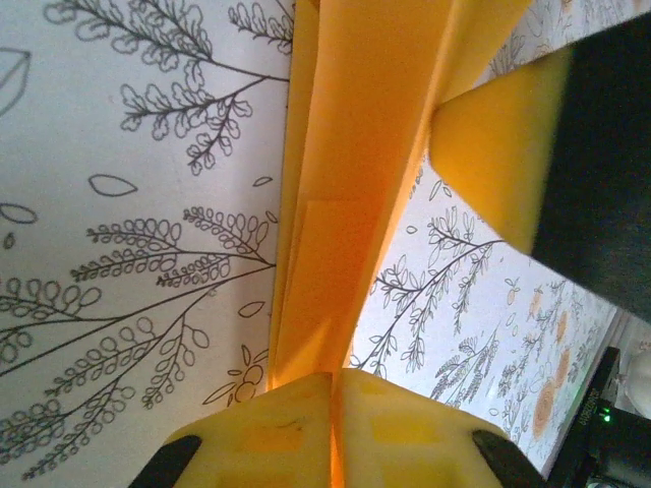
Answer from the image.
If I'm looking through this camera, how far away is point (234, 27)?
7.5 cm

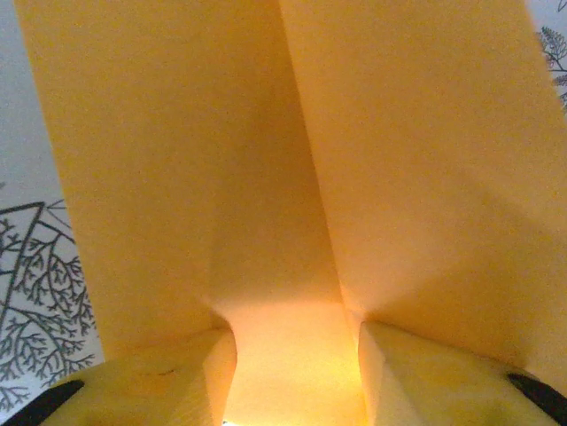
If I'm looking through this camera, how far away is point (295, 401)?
10.0 cm

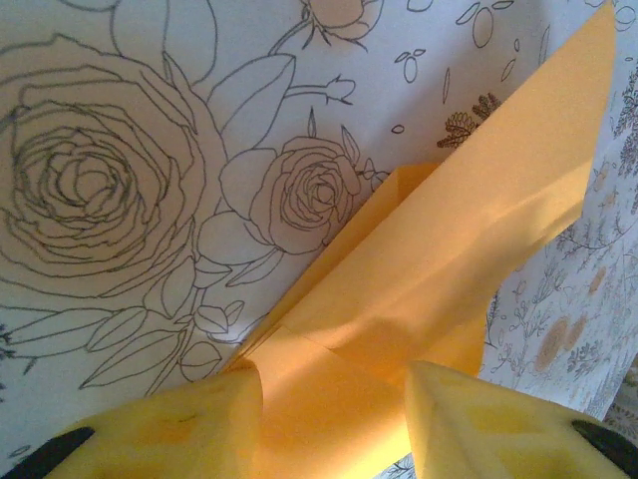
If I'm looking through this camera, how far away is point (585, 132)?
13.0 cm

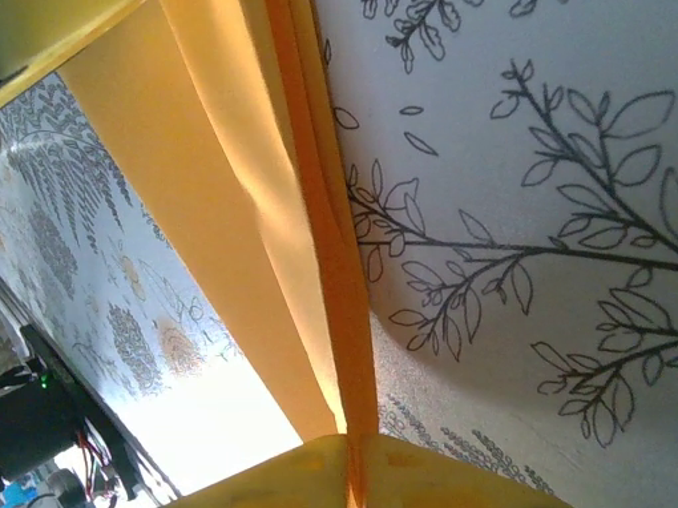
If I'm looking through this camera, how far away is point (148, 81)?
10.6 cm

